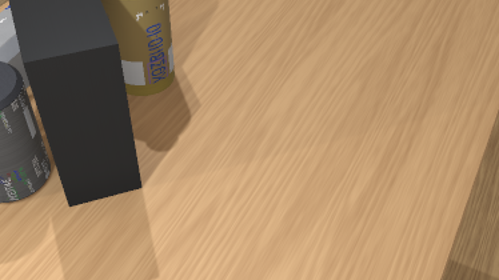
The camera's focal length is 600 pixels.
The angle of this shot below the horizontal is 45°.
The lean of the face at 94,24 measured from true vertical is 90°.
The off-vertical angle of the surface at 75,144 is 0°.
